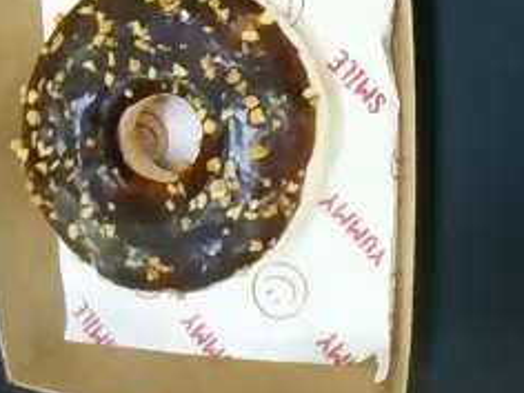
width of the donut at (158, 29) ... 9.2 cm
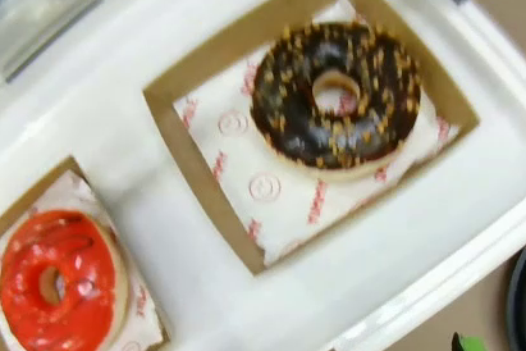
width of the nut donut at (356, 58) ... 8.8 cm
